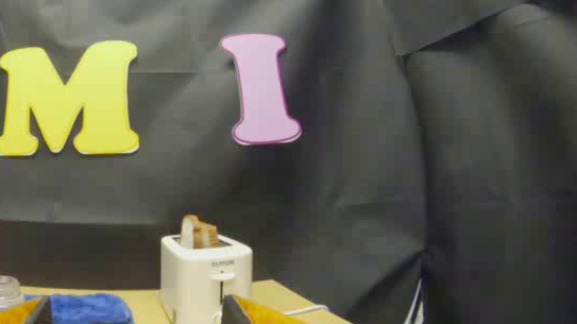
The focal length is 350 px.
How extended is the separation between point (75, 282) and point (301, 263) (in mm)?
524

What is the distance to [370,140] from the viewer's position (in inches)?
32.42

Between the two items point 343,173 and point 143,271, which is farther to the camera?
point 343,173

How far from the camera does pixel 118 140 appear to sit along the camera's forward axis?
67.5 cm

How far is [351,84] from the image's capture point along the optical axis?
0.847m

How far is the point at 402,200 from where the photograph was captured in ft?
2.695

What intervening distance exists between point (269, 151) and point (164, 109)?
0.261 meters

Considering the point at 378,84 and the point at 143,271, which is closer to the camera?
the point at 143,271

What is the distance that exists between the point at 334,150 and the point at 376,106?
0.175 metres

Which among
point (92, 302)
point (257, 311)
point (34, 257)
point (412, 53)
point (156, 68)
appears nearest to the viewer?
point (257, 311)

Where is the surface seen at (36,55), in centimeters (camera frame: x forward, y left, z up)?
(63.4, 59.9, 31.4)

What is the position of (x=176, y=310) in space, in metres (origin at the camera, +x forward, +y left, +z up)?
(0.475, 0.155, -0.271)

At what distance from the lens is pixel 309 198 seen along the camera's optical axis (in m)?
0.788

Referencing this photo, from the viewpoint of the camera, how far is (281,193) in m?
0.774

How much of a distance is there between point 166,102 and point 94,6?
393mm

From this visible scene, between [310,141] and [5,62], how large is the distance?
2.644 feet

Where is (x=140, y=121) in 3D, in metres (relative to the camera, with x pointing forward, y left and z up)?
(0.698, 0.324, 0.104)

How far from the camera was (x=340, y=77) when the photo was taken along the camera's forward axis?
2.792ft

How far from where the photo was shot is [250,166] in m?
0.752

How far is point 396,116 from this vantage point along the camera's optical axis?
85.2 cm

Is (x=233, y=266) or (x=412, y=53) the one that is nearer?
(x=233, y=266)

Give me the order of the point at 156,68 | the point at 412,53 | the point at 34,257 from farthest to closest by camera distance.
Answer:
the point at 412,53 → the point at 156,68 → the point at 34,257

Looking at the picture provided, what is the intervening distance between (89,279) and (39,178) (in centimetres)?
29.1
